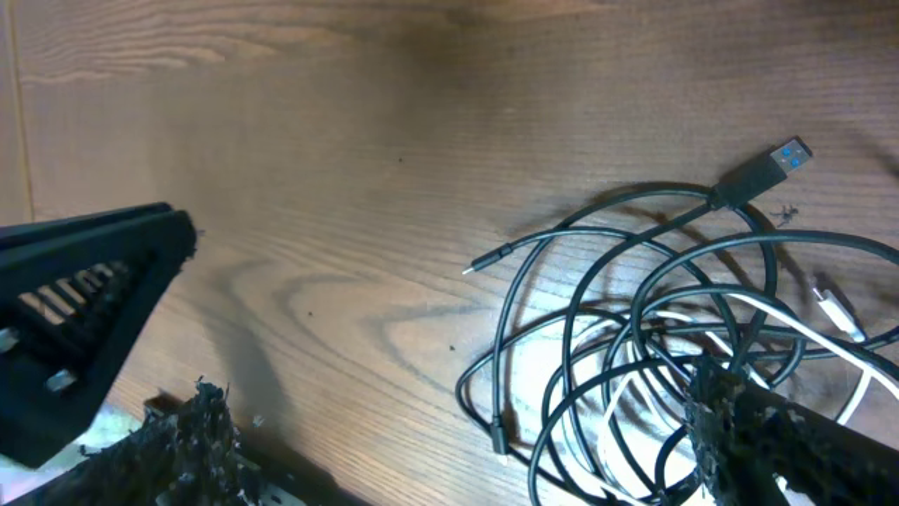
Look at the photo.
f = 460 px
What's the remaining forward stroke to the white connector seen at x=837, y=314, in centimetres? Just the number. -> 10.7
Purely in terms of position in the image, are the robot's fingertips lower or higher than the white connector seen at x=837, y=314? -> lower
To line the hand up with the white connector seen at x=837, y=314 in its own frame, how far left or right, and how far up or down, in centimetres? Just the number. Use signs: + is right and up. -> 18.1, -4.2
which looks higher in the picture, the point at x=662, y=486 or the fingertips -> the fingertips
